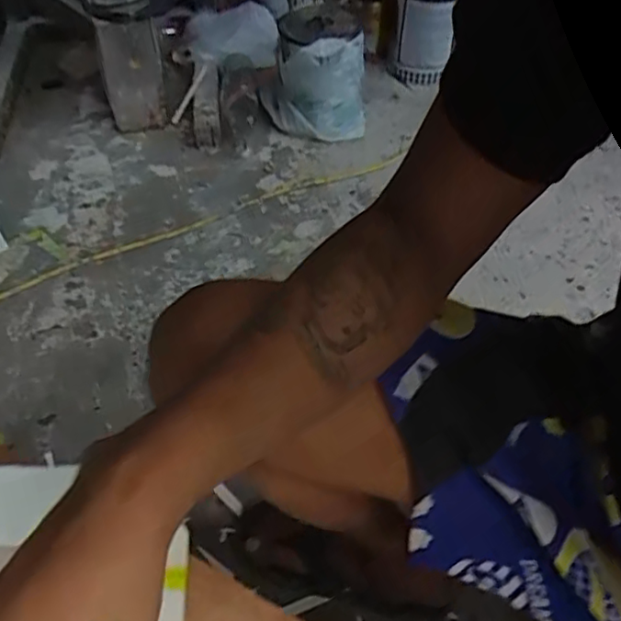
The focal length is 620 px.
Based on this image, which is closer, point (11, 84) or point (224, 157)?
point (224, 157)

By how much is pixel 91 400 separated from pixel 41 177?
20.74 inches

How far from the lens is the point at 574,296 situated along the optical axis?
1.034m

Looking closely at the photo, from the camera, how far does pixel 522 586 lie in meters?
0.454

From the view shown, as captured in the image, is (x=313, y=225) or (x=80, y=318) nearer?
(x=80, y=318)

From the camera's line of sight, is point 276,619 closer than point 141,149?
Yes

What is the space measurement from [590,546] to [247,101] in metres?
1.079

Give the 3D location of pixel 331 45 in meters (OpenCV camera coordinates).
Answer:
(0.037, -0.471, 1.103)

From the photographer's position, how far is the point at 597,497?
0.412m

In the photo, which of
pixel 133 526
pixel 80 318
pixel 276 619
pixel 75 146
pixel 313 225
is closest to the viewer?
pixel 133 526

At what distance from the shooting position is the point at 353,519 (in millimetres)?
509

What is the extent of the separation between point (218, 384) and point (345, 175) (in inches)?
38.69

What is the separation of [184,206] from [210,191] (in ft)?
0.201

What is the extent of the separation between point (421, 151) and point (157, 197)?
0.879 metres

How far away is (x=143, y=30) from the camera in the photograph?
1187 millimetres

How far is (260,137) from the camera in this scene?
1271mm

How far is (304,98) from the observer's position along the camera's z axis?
3.838 ft

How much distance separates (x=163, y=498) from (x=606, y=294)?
0.973 metres

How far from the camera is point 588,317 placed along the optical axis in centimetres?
103.2

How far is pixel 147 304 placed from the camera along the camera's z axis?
102.4 cm

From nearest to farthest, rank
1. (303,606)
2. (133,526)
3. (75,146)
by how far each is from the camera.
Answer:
1. (133,526)
2. (303,606)
3. (75,146)

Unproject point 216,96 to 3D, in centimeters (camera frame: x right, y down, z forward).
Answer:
(-19.7, -44.7, 129.8)

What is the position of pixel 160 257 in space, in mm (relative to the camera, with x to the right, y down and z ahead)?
(-262, -92, 1081)
